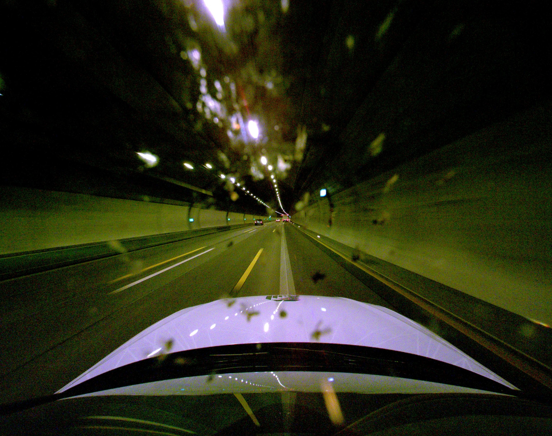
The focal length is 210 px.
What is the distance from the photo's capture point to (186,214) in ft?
85.5

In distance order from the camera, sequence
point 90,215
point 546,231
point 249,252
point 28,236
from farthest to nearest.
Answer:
1. point 90,215
2. point 28,236
3. point 249,252
4. point 546,231

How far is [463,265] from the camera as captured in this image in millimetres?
4028

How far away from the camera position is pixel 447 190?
4609mm

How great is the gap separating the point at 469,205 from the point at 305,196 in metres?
21.3

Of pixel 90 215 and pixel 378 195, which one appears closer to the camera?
pixel 378 195

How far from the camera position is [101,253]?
8181mm

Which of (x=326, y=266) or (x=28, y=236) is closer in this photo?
(x=326, y=266)

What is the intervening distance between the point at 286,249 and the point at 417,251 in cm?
582

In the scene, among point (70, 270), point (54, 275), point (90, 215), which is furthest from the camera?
point (90, 215)

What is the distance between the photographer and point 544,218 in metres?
2.91

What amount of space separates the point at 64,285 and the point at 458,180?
915 centimetres

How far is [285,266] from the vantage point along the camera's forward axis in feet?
21.7

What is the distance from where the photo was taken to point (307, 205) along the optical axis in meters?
28.3

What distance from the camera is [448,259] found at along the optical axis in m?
4.38

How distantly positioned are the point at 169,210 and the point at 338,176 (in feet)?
60.5

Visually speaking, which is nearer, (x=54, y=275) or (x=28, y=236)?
(x=54, y=275)

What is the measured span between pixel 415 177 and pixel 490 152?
78.7 inches

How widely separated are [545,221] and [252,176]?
31.3 meters

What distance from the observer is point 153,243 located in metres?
11.5

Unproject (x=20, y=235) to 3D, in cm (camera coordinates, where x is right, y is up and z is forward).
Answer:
(-1194, -87, 952)

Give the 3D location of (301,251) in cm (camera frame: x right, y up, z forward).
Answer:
(98, -159, 945)

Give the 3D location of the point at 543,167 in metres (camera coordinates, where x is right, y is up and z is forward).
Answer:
(3.72, 0.69, 2.91)
